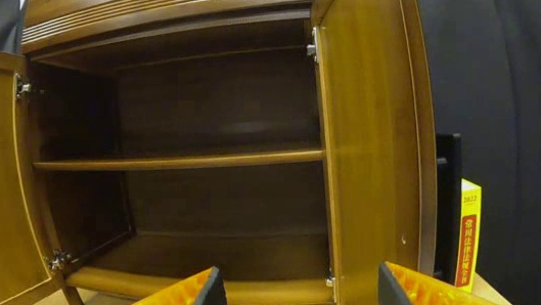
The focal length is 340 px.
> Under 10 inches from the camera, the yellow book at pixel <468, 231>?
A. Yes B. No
B. No
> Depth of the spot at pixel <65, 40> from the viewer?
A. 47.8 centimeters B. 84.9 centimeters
A. 47.8 centimeters
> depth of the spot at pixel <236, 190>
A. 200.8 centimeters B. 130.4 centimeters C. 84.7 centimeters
C. 84.7 centimeters
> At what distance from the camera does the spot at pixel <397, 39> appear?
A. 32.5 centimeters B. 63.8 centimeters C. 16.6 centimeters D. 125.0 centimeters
C. 16.6 centimeters
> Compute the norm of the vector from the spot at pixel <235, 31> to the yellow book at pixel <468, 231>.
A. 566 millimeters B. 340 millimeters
A. 566 millimeters
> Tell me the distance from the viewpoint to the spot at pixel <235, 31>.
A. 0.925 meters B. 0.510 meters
B. 0.510 meters
